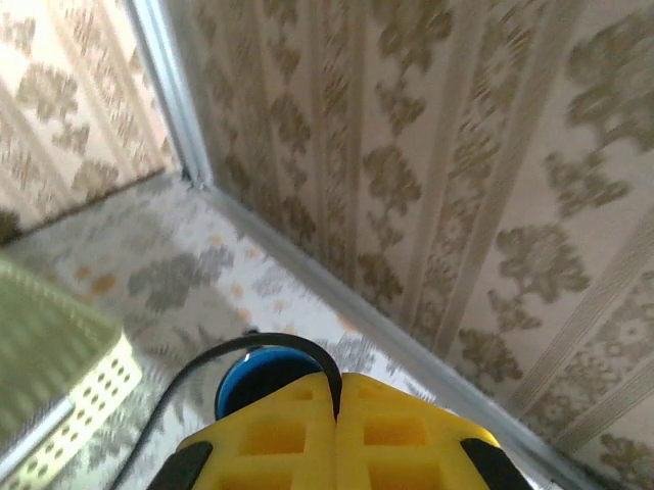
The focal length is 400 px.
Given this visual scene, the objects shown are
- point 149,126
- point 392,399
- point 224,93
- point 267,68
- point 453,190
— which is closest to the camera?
point 392,399

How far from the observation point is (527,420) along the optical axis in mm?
390

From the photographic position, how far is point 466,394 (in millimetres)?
426

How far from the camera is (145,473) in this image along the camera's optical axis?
33.6 centimetres

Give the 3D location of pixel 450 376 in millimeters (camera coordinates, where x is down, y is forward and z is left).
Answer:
(145, 439, -133)

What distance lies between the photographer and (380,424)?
7.0cm

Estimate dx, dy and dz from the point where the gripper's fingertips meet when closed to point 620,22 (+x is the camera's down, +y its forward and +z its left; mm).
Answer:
(-139, 90, -134)

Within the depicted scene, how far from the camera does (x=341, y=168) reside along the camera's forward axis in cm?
40.3

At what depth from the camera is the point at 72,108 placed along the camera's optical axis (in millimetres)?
519

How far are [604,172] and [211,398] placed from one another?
0.36 meters

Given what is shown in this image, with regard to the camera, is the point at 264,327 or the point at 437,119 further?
the point at 264,327

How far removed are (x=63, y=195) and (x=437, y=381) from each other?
0.56 m

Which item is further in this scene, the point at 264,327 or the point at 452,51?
the point at 264,327

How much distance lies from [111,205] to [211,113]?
0.659ft

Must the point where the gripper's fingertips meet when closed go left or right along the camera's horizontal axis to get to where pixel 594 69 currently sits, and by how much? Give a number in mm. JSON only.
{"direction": "right", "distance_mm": 133}

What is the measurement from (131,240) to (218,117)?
204 mm

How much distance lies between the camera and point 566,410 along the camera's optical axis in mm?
343

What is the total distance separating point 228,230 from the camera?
543 mm

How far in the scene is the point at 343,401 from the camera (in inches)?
2.99

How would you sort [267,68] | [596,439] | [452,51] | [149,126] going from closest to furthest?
[452,51] → [596,439] → [267,68] → [149,126]

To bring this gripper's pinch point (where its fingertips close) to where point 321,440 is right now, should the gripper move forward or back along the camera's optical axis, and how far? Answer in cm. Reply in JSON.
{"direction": "back", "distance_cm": 3.0}

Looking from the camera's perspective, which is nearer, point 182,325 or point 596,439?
point 596,439

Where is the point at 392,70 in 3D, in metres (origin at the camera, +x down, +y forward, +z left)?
(-0.128, 0.293, -0.046)

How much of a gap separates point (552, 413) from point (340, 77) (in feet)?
1.16

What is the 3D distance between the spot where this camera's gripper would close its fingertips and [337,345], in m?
0.33

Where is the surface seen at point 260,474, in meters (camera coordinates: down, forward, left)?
(0.033, 0.058, 0.010)

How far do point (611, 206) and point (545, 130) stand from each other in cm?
5.8
